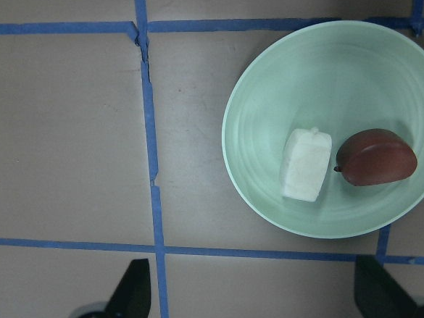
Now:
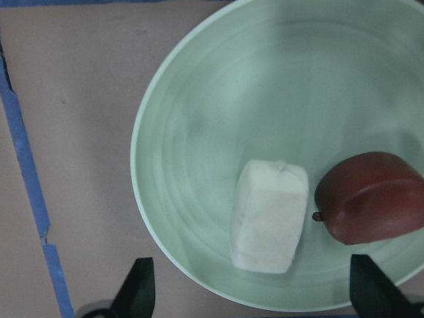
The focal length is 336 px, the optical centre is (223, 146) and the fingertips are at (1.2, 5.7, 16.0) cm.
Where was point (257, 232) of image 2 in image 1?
[298, 171]
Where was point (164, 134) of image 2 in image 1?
[241, 112]
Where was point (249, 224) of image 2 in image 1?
[293, 165]
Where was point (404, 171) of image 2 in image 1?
[396, 139]
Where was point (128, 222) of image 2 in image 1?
[210, 172]
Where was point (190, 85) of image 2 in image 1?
[260, 81]
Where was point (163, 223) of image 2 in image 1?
[236, 170]
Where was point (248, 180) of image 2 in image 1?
[294, 138]
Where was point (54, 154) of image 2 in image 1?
[169, 124]
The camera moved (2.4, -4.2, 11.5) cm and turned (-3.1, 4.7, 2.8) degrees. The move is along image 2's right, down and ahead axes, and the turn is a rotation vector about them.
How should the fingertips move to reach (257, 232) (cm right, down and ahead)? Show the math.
In image 1: (298, 171)
Lens distortion: small
Corrected for the turn = (298, 171) rotated by (3.1, -4.7, -2.8) degrees = (270, 150)
Disparity in y = 150 - 232 = -82 px
Pixels from centre = 150 - 146 = 4 px
Depth = (focal length · move down - pixels from centre · move ahead) / disparity = (336 · (-4.2) - 4 · 11.5) / (-82) = (-1411.2 - 46) / (-82) = -1457.2 / (-82) = 17.8 cm
Right of the camera = (x - centre x) · depth / focal length = (257 - 223) · 17.8 / 336 = 1.8 cm
Down from the camera = (y - centre y) · depth / focal length = (232 - 146) · 17.8 / 336 = 4.6 cm
Offset = (right, down, depth) - fingertips = (1.8, 4.6, 17.8) - (1.2, 5.7, 16.0) = (0.6, -1.1, 1.8) cm
Between the fingers? no
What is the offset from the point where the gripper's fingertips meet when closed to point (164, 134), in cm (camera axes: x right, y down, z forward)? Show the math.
In image 1: (241, 112)
Lens distortion: small
Corrected for the turn = (241, 112) rotated by (3.1, -4.7, -2.8) degrees = (211, 93)
Disparity in x = 211 - 164 = 47 px
Pixels from centre = 211 - 223 = -12 px
Depth = (focal length · move right - pixels from centre · move ahead) / disparity = (336 · 2.4 - (-12) · 11.5) / 47 = (806.4 - (-138)) / 47 = 944.4 / 47 = 20.1 cm
Right of the camera = (x - centre x) · depth / focal length = (164 - 223) · 20.1 / 336 = -3.5 cm
Down from the camera = (y - centre y) · depth / focal length = (134 - 146) · 20.1 / 336 = -0.7 cm
Offset = (right, down, depth) - fingertips = (-3.5, -0.7, 20.1) - (1.2, 5.7, 16.0) = (-4.7, -6.4, 4.1) cm
Between the fingers? no
